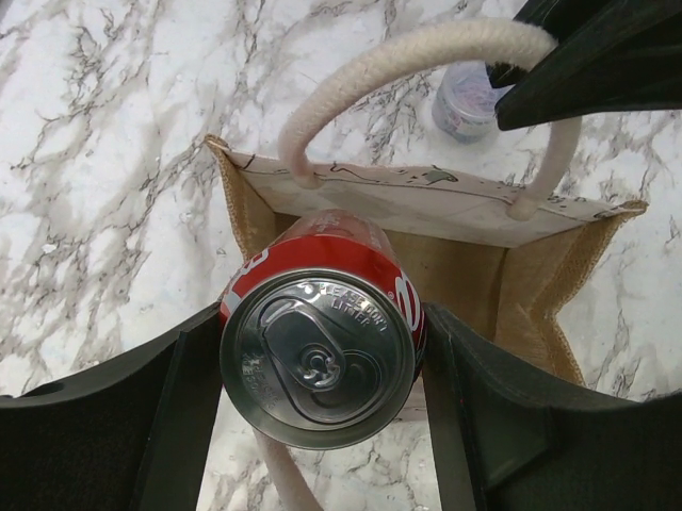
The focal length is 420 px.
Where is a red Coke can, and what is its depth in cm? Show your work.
Position in the image: (323, 313)
Edge pixels: (269, 246), (372, 434)
Apparent span = √((372 - 269)² + (434 - 246)²) = 214 px
Physical span ≈ 6.2 cm
Depth = focal length · physical span / apparent span = 420 · 6.2 / 214 = 12.2 cm
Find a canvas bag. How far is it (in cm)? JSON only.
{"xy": [505, 272], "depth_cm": 33.9}
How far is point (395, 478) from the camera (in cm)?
33.5
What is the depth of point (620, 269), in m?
0.356
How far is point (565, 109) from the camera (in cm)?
12.4
